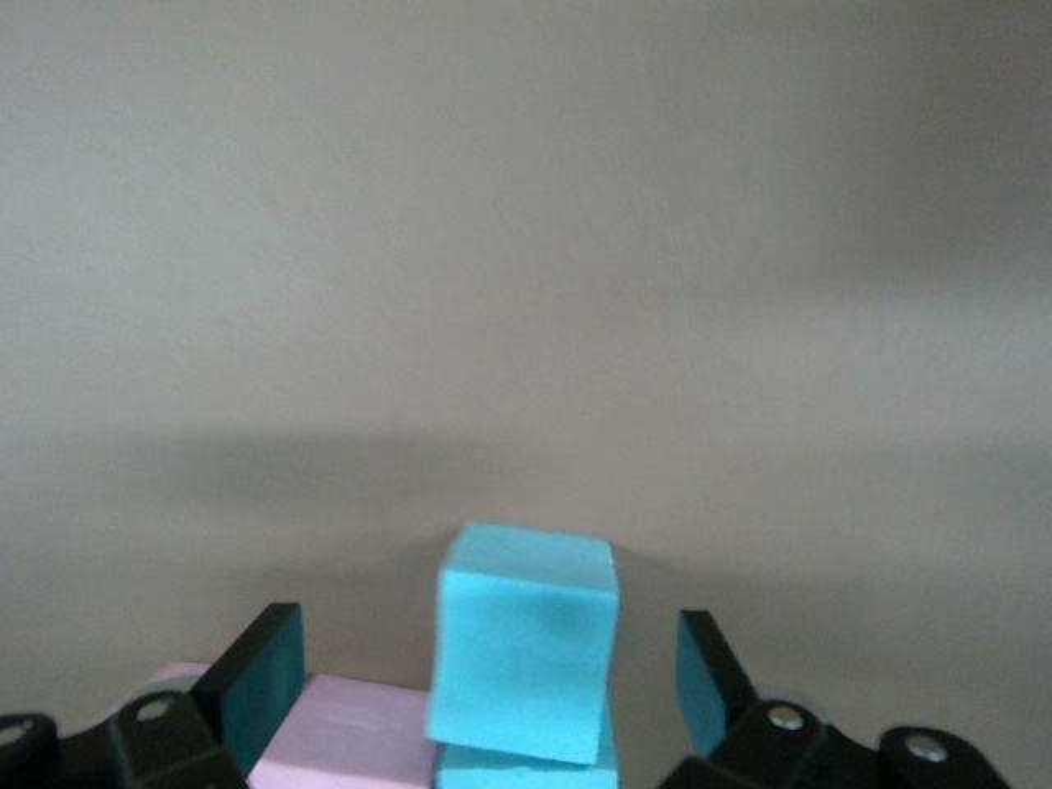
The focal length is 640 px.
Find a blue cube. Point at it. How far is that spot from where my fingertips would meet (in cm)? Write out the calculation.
Where the fingertips would meet: at (491, 642), depth ≈ 16.4 cm
Blue cube: at (523, 638), depth ≈ 20.5 cm
Forward = object depth - fingertip depth = 20.5 - 16.4 = 4.1 cm
Right of the fingertips ≈ 0.8 cm
Down from the fingertips ≈ 1.4 cm
Straight-line distance = √(forward² + right² + down²) = √(4.1² + 0.8² + 1.4²) = 4.4 cm
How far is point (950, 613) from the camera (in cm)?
25.4
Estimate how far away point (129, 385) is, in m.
0.268
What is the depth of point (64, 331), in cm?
26.7
